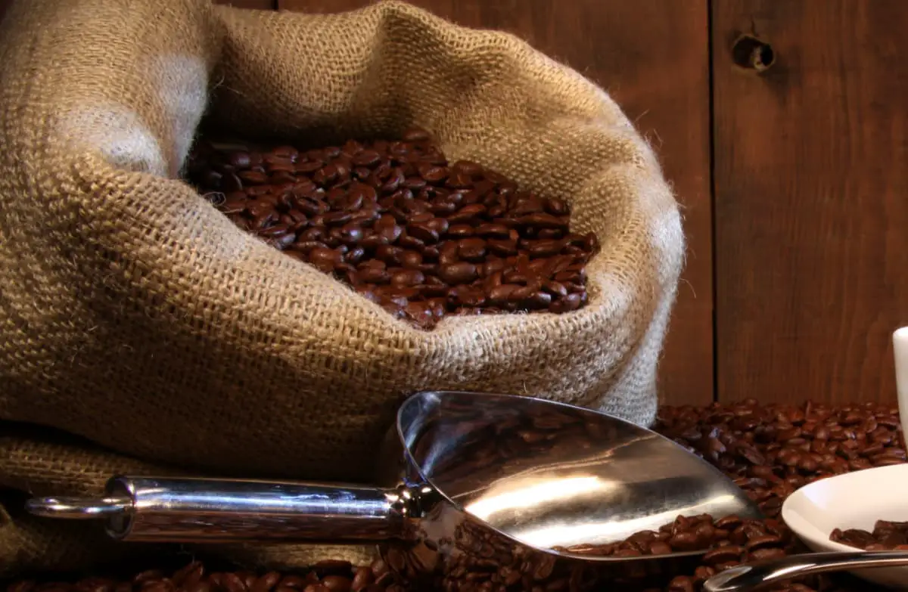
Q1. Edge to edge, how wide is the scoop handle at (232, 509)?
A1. 0.7 inches

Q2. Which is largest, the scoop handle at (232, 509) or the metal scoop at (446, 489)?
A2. the metal scoop

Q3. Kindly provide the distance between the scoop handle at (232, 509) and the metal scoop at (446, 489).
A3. 3.8 inches

